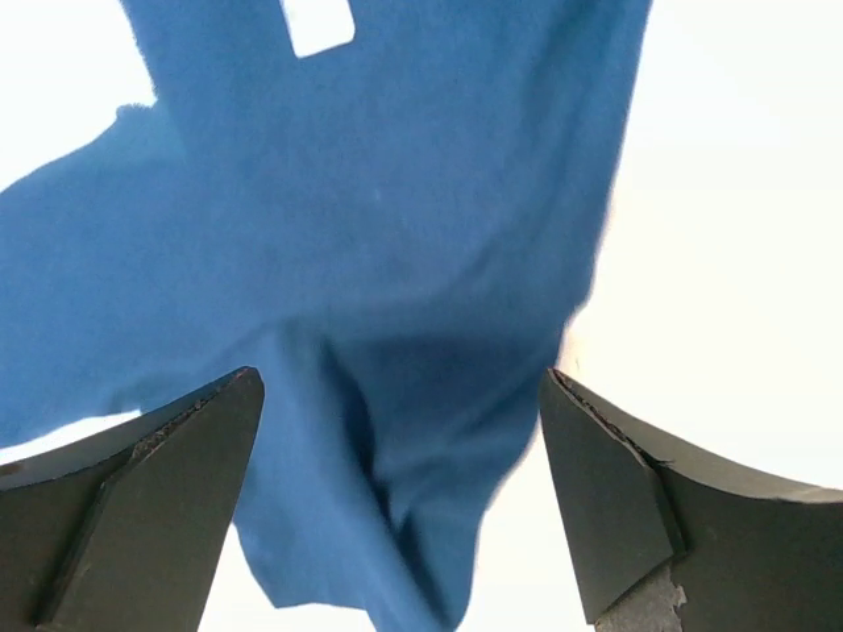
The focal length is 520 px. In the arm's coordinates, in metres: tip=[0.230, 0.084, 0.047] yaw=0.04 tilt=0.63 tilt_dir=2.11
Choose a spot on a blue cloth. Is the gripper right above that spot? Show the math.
Blue cloth: pixel (361, 220)
Going straight down, the gripper lands at: (437, 339)
Offset right in the image ≈ -0.027 m
Offset up in the image ≈ 0.039 m
Image right, in the arm's axes = (cos(yaw), sin(yaw)) = (cos(0.04), sin(0.04)) = (0.999, 0.040)
Image up, in the arm's axes = (-sin(yaw), cos(yaw)) = (-0.040, 0.999)
Move = offset right · image right + offset up · image up = -0.027 · (0.999, 0.040) + 0.039 · (-0.040, 0.999) = (-0.029, 0.038) m
New position = tip + move = (0.230, 0.084) + (-0.029, 0.038) = (0.201, 0.122) m
Distance to move = √((-0.029)² + 0.038²) = 0.048 m
Lined up (within 0.02 m)? 0.048 ≥ 0.02, so no
